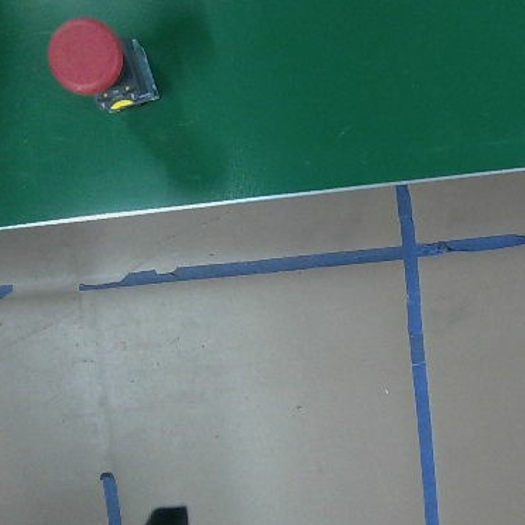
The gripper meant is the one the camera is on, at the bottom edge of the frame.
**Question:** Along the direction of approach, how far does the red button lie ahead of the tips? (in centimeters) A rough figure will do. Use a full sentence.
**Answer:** Along the tool axis, the red button sits beyond the tool tip by 22cm.

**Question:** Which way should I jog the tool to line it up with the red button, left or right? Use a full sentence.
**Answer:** The side of the gripper that the red button is on is the left.

